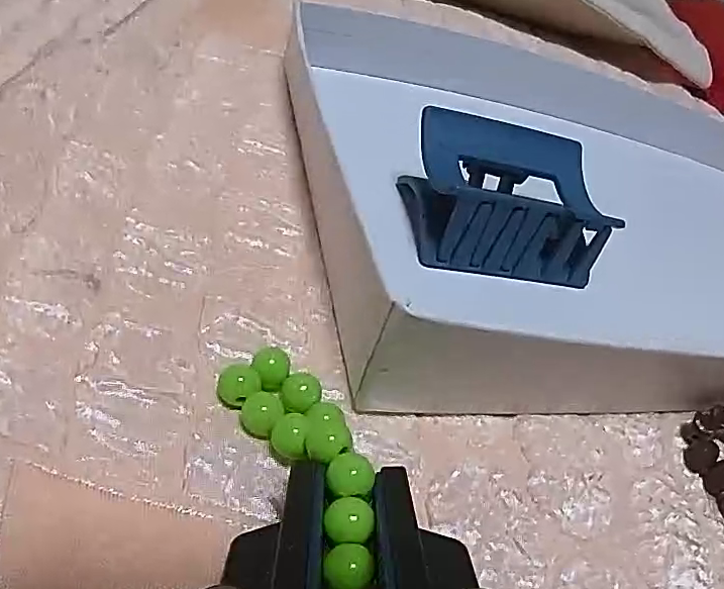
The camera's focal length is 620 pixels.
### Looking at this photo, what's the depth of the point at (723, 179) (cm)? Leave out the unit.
36.5

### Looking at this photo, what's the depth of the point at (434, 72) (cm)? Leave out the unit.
30.3

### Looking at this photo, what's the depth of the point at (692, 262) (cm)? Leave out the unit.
25.4

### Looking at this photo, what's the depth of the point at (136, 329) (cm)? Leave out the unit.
14.3

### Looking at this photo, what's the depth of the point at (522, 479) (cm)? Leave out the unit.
14.2

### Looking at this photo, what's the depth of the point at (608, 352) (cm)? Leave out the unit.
14.0

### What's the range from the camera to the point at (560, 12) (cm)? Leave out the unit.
46.3

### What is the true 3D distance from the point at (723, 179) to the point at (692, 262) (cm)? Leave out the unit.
15.9

